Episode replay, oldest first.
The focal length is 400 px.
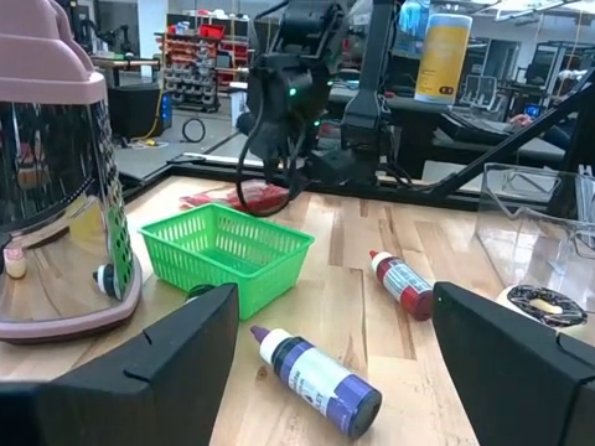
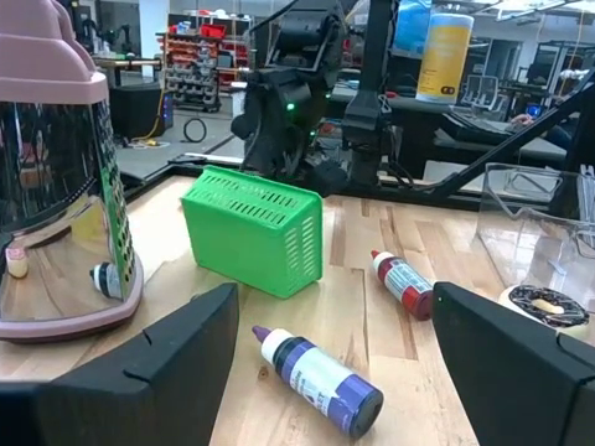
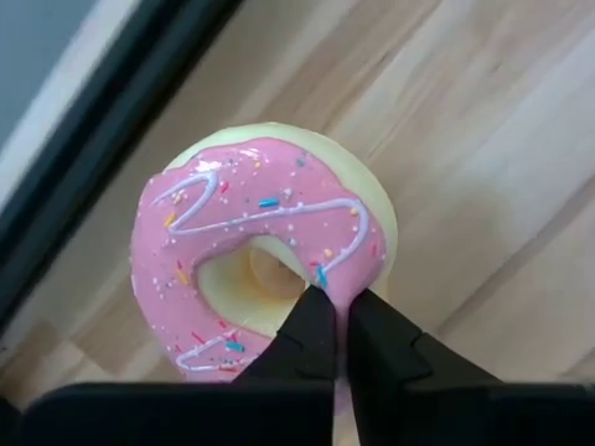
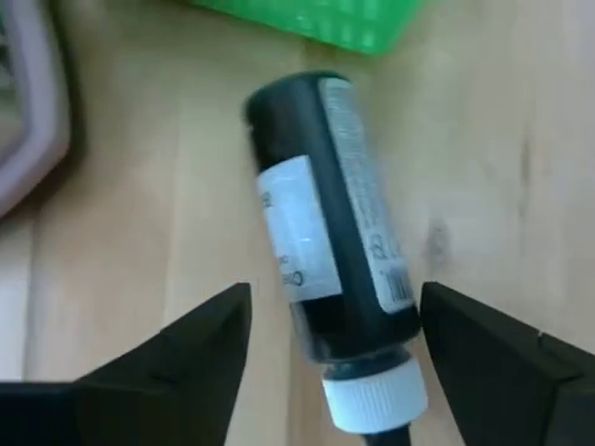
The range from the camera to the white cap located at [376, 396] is 9.4cm.
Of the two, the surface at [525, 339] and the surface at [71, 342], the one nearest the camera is the surface at [525, 339].
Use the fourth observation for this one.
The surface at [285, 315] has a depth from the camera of 13.4cm.
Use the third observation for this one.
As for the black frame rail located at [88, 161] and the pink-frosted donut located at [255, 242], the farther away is the black frame rail.
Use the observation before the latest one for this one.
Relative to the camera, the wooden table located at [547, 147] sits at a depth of 13.7cm.
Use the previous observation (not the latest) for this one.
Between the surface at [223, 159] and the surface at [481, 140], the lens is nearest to the surface at [223, 159].
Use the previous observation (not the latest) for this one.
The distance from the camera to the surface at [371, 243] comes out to 9.2cm.
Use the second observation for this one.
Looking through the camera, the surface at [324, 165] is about 56.6cm away.
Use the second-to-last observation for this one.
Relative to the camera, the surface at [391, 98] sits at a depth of 13.9cm.
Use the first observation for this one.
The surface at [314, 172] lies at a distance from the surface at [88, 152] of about 32.3cm.
